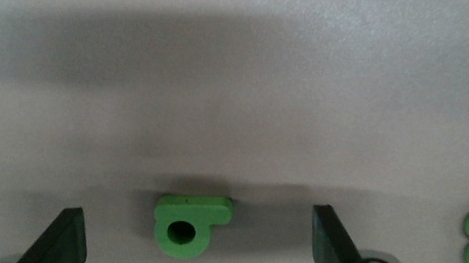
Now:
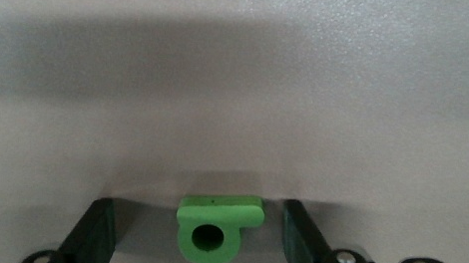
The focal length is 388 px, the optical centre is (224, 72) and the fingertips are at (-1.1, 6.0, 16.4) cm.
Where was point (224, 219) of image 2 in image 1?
[195, 217]
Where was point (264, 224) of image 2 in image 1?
[233, 222]
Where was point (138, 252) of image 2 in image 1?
[122, 232]
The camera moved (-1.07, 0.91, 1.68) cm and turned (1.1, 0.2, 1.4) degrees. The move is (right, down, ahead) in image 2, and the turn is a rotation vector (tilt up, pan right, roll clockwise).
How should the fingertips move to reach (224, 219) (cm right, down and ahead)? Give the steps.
In image 1: (195, 217)
Lens distortion: small
With the camera's turn undone = (195, 217) rotated by (-1.1, -0.2, -1.4) degrees = (197, 226)
Disparity in x = 197 - 224 = -27 px
Pixels from centre = 197 - 224 = -27 px
Depth = (focal length × move right - pixels from centre × move ahead) / disparity = (388 × (-1.07) - (-27) × 1.68) / (-27) = (-415.16 - (-45.36)) / (-27) = -369.8 / (-27) = 13.7 cm
Right of the camera = (x - centre x) × depth / focal length = (224 - 224) × 13.7 / 388 = 0.0 cm
Down from the camera = (y - centre y) × depth / focal length = (219 - 72) × 13.7 / 388 = 5.2 cm
From the fingertips = (right, down, depth) - fingertips = (0.0, 5.2, 13.7) - (-1.1, 6.0, 16.4) = (1.1, -0.8, -2.7) cm
Would closing now pinch that exact spot? maybe
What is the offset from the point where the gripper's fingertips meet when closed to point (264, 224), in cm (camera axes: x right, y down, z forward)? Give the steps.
In image 1: (233, 222)
Lens distortion: small
With the camera's turn undone = (233, 222) rotated by (-1.1, -0.2, -1.4) degrees = (235, 230)
Disparity in x = 235 - 264 = -29 px
Pixels from centre = 235 - 224 = 11 px
Depth = (focal length × move right - pixels from centre × move ahead) / disparity = (388 × (-1.07) - 11 × 1.68) / (-29) = (-415.16 - 18.48) / (-29) = -433.64 / (-29) = 15.0 cm
Right of the camera = (x - centre x) × depth / focal length = (264 - 224) × 15.0 / 388 = 1.5 cm
Down from the camera = (y - centre y) × depth / focal length = (224 - 72) × 15.0 / 388 = 5.9 cm
From the fingertips = (right, down, depth) - fingertips = (1.5, 5.9, 15.0) - (-1.1, 6.0, 16.4) = (2.6, -0.1, -1.4) cm
Would closing now pinch that exact spot? maybe
